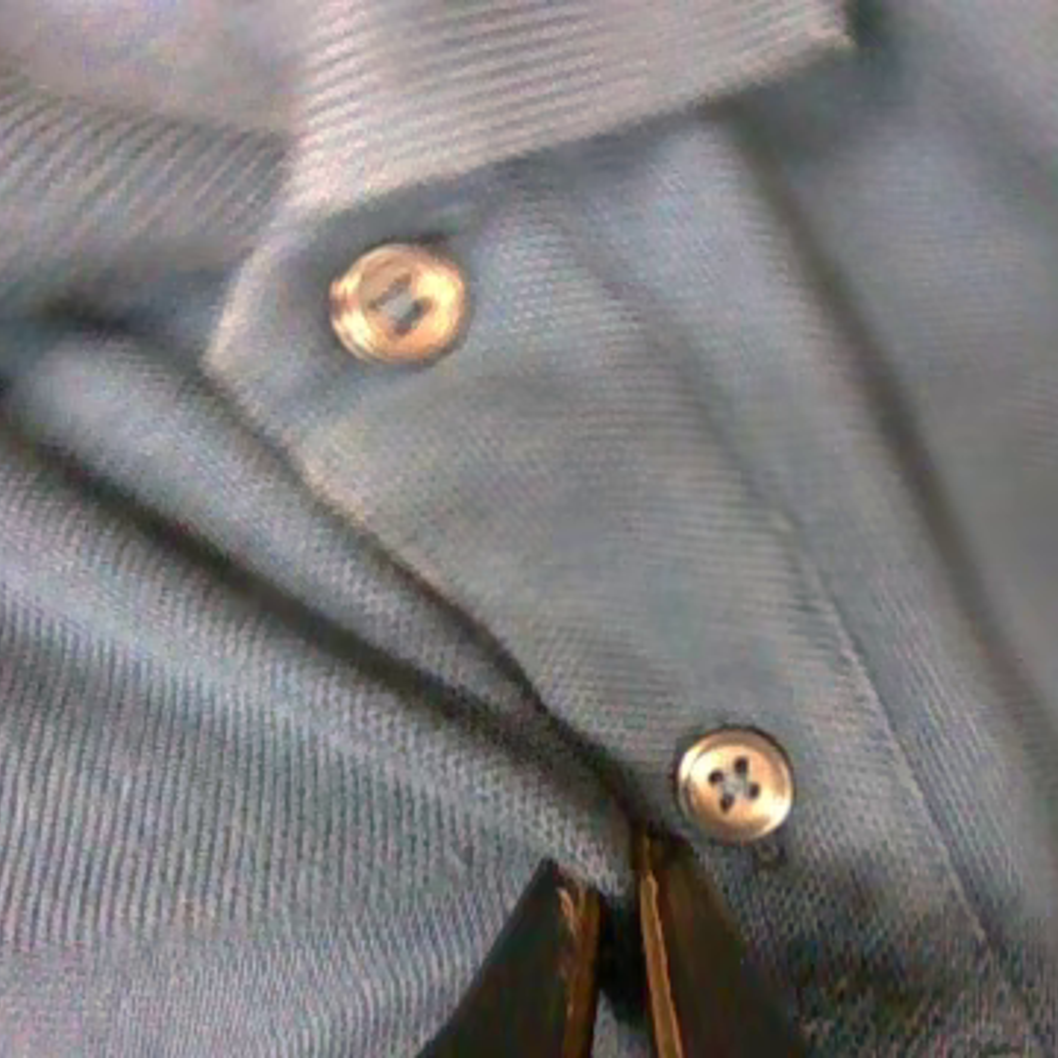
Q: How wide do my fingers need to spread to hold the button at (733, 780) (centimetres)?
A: 1.2cm
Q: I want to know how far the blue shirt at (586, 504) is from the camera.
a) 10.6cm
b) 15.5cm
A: a
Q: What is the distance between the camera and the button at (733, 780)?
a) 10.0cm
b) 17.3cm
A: a
